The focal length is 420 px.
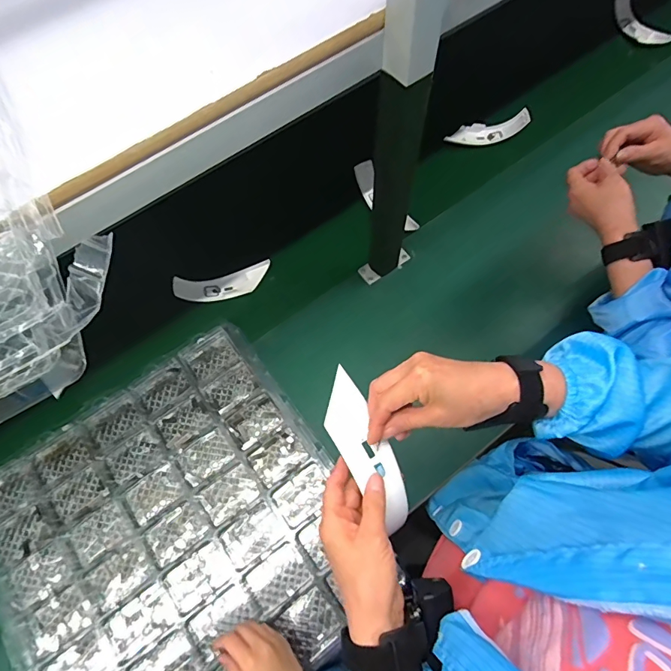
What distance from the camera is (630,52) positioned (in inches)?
42.58

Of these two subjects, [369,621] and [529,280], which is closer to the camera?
[369,621]

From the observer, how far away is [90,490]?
0.665 m

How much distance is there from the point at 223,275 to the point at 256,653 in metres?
0.623

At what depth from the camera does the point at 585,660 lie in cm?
22.0

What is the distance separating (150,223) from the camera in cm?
76.1

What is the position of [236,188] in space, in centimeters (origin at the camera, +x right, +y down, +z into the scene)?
(-19.9, -29.6, 84.9)

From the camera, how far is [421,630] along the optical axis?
0.346 metres

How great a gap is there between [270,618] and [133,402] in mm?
401

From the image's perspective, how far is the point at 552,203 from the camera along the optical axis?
938 mm

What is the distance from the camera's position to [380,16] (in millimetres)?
412

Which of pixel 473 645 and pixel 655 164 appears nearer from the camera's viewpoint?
pixel 473 645

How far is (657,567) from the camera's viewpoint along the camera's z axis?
21.7 centimetres

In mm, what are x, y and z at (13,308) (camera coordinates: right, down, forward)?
(-217, -18, 284)

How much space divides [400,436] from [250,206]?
63.7 centimetres

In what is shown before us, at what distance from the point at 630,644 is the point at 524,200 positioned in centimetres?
91.8

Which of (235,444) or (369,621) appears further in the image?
(235,444)

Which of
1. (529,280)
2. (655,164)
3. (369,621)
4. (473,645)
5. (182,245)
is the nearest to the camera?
(473,645)

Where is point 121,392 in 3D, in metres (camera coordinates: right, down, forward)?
(-0.366, 0.097, 0.720)

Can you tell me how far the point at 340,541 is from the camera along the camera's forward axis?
1.179ft

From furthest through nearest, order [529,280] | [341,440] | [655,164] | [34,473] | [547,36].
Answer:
[547,36] > [529,280] > [34,473] > [655,164] > [341,440]

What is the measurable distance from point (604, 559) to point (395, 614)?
17.4 cm

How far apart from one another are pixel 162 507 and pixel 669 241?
2.624 ft
